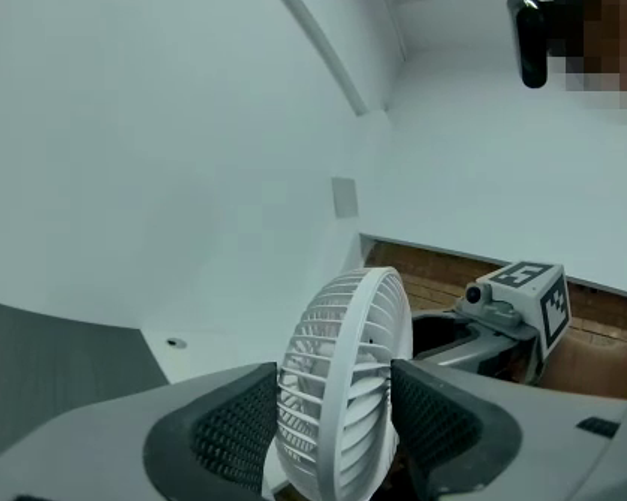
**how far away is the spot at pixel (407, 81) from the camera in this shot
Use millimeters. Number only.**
1419

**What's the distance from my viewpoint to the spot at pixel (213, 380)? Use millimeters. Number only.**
69

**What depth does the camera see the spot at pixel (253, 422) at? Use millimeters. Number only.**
70

